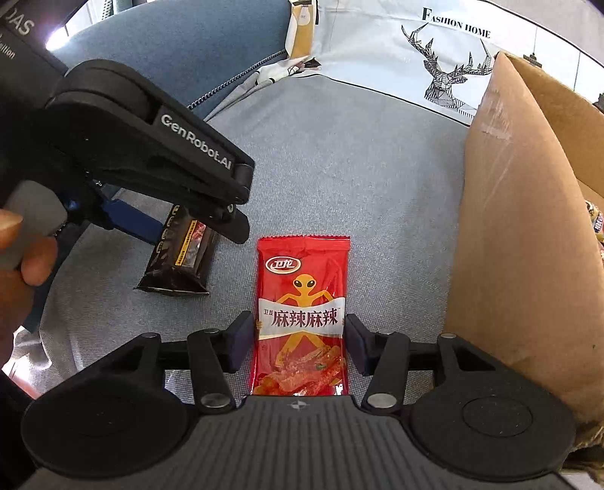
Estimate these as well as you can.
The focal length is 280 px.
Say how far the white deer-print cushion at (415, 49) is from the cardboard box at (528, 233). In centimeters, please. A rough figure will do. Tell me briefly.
44 centimeters
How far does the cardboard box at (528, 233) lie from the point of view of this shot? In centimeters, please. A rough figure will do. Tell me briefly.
9 centimeters or so.
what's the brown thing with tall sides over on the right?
it's an open cardboard box.
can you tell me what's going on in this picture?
a black gripper has its jaws around a red snack packet on grey fabric, with another gripper near a dark packet on the left and a cardboard box on the right.
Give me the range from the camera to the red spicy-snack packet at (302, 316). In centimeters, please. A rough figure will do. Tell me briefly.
Estimated at 14 centimeters.
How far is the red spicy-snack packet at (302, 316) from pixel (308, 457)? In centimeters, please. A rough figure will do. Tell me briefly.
Around 10 centimeters, point to point.
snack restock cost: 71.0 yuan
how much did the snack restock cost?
it cost 71.0 yuan.
